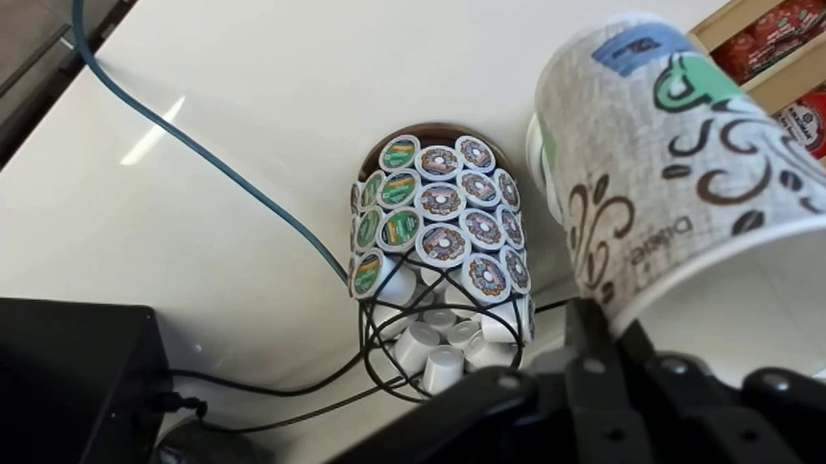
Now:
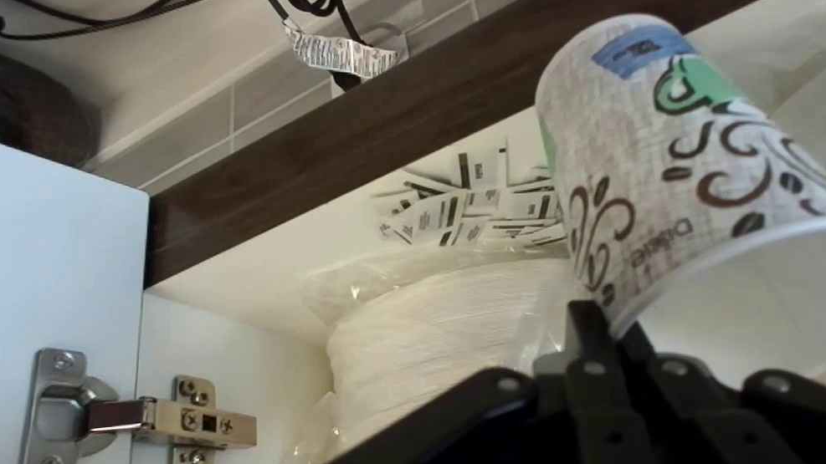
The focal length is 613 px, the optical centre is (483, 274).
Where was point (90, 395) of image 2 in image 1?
out of view
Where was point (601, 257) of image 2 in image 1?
moved
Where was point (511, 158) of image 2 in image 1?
out of view
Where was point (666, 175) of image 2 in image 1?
moved
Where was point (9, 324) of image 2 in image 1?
out of view
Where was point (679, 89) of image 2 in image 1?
moved
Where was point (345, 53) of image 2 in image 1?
hidden
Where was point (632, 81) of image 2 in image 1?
moved
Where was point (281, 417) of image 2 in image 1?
out of view
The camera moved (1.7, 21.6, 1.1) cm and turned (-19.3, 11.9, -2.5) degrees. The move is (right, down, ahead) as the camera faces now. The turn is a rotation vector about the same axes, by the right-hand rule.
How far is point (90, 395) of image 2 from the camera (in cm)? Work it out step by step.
Same point in image 1: out of view, so can't triangulate
Estimated depth ≈ 27.7 cm
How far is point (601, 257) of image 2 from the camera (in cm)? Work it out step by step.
Same point in image 1: it moved, so can't triangulate
Estimated depth ≈ 15.6 cm
